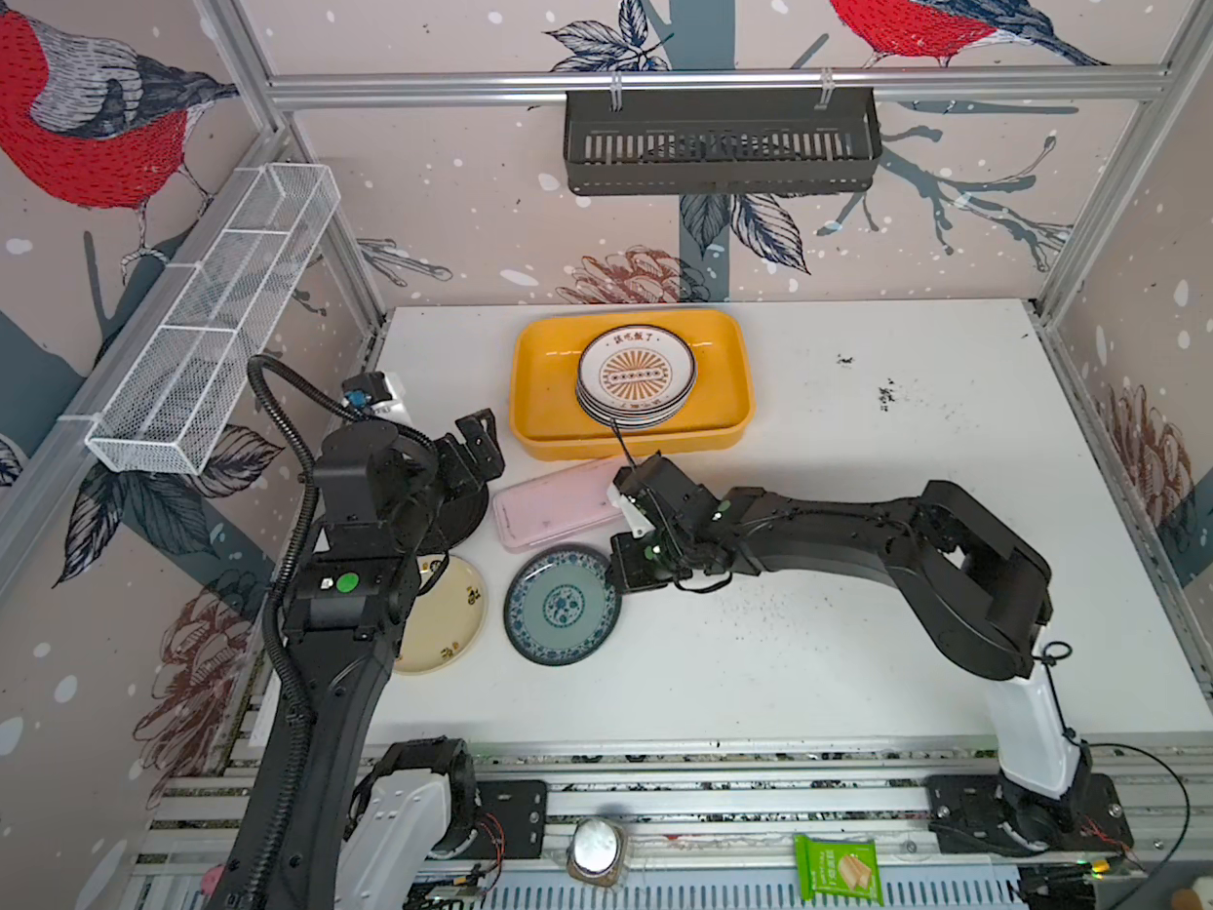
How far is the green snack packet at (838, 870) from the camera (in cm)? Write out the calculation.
Edges: (794, 867), (882, 873)
Real span ~ 8.6 cm
Apparent span = sqrt((882 - 794)**2 + (873 - 867)**2) = 88 px
Focal length ~ 710 px
Depth = focal length * real span / apparent span = 710 * 8.6 / 88 = 69.4 cm
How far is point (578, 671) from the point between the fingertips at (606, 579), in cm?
11.2
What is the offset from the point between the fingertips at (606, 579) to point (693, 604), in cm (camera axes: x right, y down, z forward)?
11.0, 2.9, -0.6
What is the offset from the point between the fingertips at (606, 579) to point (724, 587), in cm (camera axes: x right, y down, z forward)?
14.2, -2.4, -11.2
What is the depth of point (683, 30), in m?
0.924
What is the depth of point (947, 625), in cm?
51.0
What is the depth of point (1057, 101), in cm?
98.6
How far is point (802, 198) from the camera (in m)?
1.113
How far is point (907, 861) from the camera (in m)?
0.722
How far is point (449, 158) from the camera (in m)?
1.055
